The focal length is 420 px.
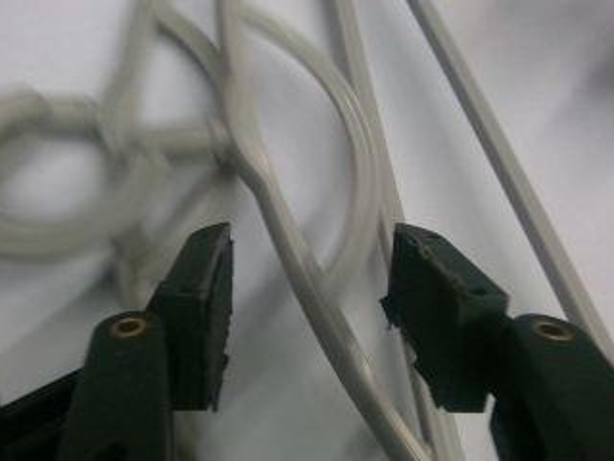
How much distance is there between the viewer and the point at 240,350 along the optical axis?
0.436 feet

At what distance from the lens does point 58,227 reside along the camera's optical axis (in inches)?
5.10

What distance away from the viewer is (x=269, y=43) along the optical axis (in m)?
0.192

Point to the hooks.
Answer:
(14, 193)

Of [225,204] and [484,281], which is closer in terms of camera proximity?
[484,281]

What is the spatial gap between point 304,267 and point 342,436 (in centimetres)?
5.6

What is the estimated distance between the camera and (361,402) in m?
0.135

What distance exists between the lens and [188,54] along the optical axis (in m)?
0.172

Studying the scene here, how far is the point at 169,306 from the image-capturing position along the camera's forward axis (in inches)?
2.76

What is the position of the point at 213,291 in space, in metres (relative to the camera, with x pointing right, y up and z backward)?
(-0.018, -0.011, -0.078)

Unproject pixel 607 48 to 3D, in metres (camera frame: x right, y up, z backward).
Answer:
(0.181, 0.110, -0.264)

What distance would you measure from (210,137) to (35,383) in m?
0.100

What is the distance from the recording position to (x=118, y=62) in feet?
0.527

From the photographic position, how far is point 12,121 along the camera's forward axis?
0.442 feet

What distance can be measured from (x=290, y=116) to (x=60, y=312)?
11.5cm

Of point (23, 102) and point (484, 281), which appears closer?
point (484, 281)

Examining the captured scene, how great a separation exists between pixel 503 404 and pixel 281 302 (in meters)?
0.083

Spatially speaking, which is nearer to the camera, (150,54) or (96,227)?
(96,227)
